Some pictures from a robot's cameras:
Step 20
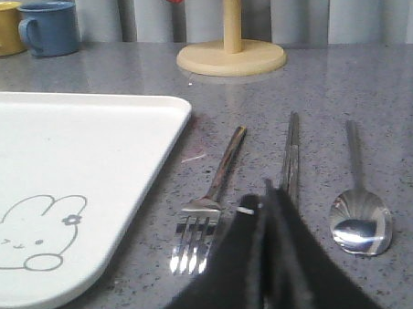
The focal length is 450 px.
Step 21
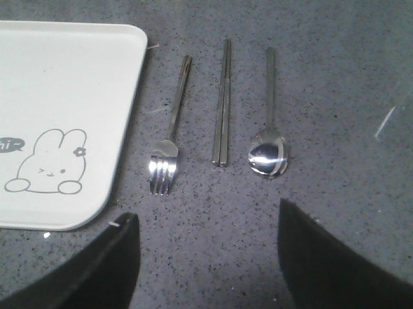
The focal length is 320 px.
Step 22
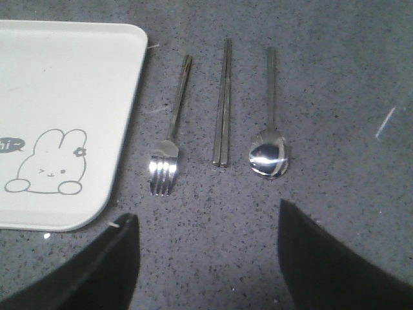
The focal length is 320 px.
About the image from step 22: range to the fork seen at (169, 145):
0.30 m
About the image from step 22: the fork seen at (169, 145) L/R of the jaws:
left
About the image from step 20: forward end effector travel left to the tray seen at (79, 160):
0.21 m
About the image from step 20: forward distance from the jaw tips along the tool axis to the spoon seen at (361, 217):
0.13 m
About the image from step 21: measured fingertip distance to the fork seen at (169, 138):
0.20 m
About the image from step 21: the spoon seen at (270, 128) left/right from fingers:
0.06 m right
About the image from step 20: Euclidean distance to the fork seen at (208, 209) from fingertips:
0.17 m
